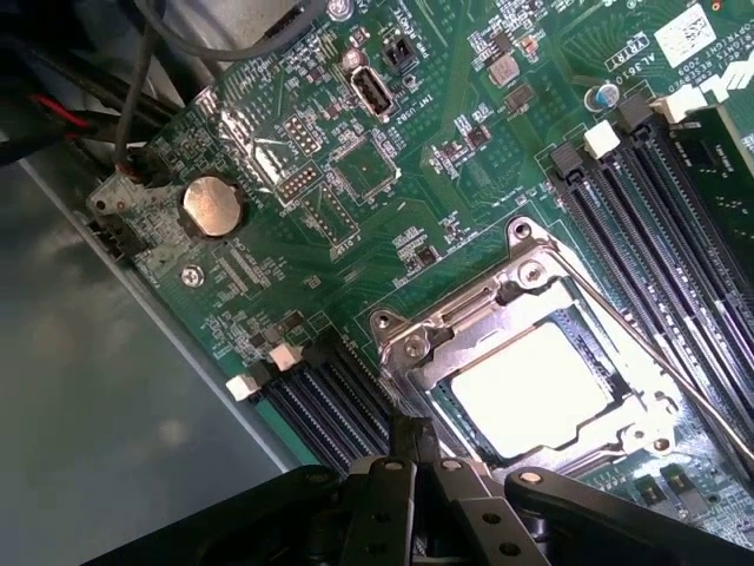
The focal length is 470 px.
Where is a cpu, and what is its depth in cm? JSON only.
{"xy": [531, 388], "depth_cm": 15.8}
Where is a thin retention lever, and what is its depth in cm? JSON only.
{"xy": [667, 361], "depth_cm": 15.5}
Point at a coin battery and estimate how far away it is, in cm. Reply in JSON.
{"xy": [212, 208], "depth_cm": 15.5}
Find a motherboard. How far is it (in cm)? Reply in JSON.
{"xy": [388, 142], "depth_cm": 14.8}
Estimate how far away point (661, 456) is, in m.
0.167
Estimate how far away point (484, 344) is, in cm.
15.6
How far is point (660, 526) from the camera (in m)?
0.081
